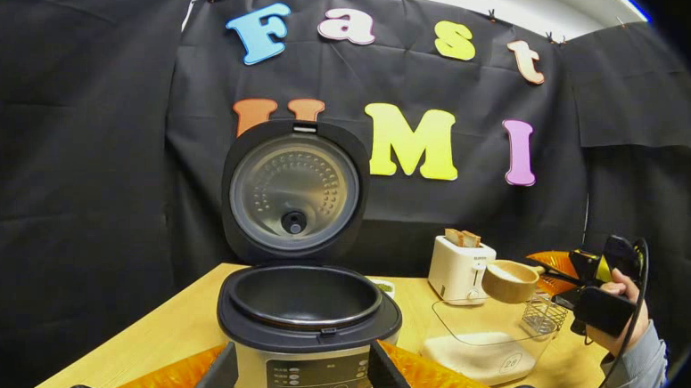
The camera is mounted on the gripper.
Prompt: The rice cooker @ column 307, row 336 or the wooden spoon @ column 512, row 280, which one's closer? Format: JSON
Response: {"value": "rice cooker"}

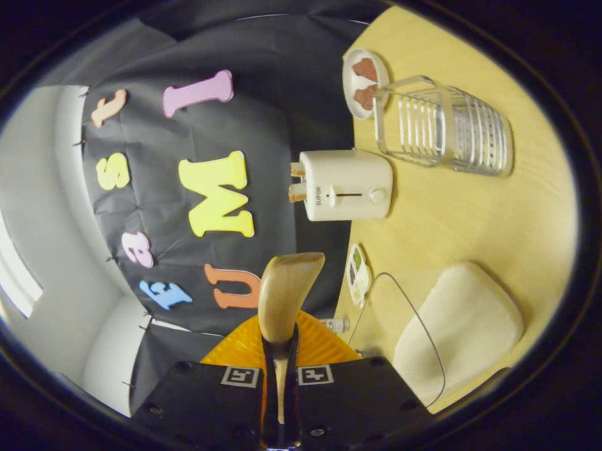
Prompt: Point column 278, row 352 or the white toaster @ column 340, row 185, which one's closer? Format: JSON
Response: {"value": "point column 278, row 352"}

